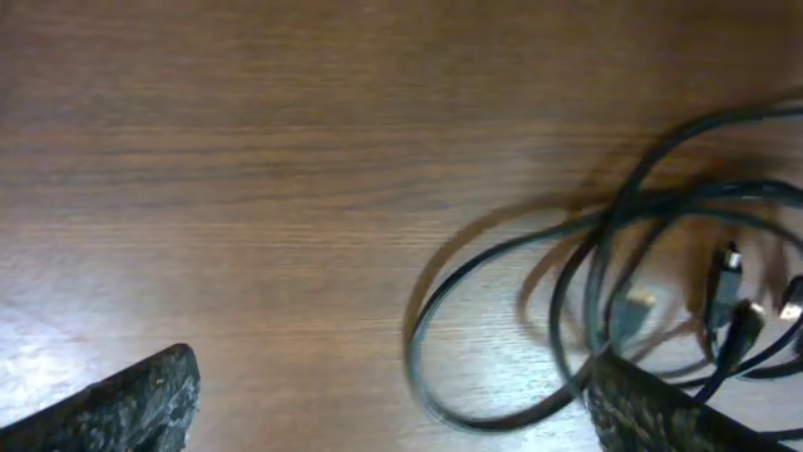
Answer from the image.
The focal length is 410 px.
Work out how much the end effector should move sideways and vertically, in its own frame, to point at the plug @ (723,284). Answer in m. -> 0.180 m to the right, then 0.056 m down.
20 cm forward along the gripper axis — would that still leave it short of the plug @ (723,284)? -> No.
